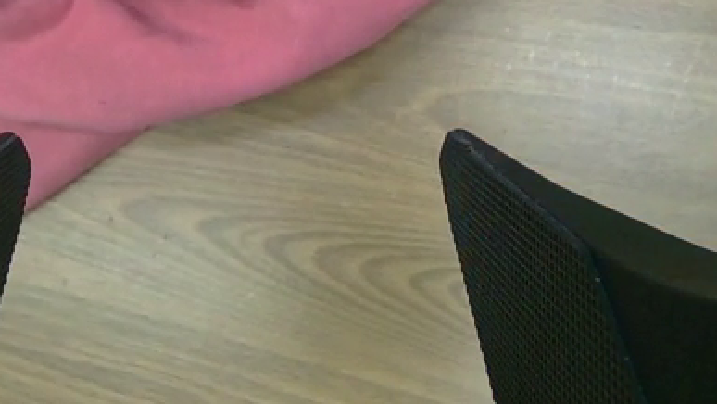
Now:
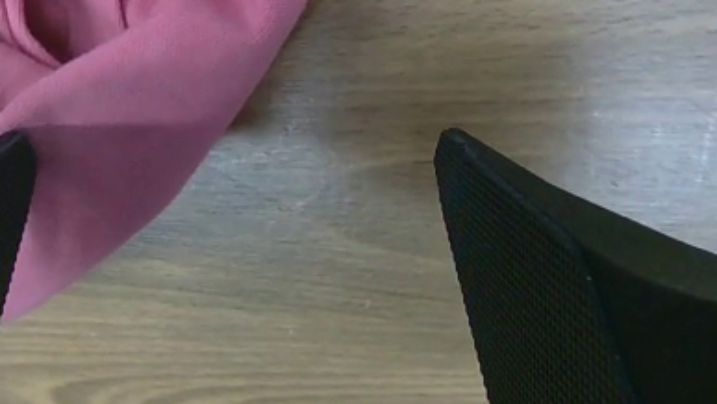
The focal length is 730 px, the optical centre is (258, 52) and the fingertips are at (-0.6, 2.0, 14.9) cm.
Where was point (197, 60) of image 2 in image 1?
out of view
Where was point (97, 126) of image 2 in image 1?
out of view
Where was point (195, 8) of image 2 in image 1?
out of view
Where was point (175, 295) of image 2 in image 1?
[316, 158]
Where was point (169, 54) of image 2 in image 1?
out of view
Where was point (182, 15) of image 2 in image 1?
out of view
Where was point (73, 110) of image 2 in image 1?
out of view
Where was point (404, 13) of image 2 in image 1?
[512, 0]
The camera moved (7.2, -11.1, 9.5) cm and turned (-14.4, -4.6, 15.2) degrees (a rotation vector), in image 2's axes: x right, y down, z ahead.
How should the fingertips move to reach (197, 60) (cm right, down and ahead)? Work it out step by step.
In image 1: out of view, so can't triangulate
Estimated depth ≈ 14.3 cm
Right of the camera = (x - centre x) · depth / focal length = (197 - 258) · 14.3 / 730 = -1.2 cm
Down from the camera = (y - centre y) · depth / focal length = (60 - 52) · 14.3 / 730 = 0.2 cm
From the fingertips = (right, down, depth) - fingertips = (-1.2, 0.2, 14.3) - (-0.6, 2.0, 14.9) = (-0.6, -1.8, -0.6) cm
If I closed now, would that point be between the fingertips? maybe
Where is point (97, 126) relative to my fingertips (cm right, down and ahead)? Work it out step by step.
In image 1: out of view, so can't triangulate
Estimated depth ≈ 14.3 cm
Right of the camera = (x - centre x) · depth / focal length = (97 - 258) · 14.3 / 730 = -3.2 cm
Down from the camera = (y - centre y) · depth / focal length = (126 - 52) · 14.3 / 730 = 1.4 cm
From the fingertips = (right, down, depth) - fingertips = (-3.2, 1.4, 14.3) - (-0.6, 2.0, 14.9) = (-2.6, -0.6, -0.6) cm
If I closed now, would that point be between the fingertips? maybe
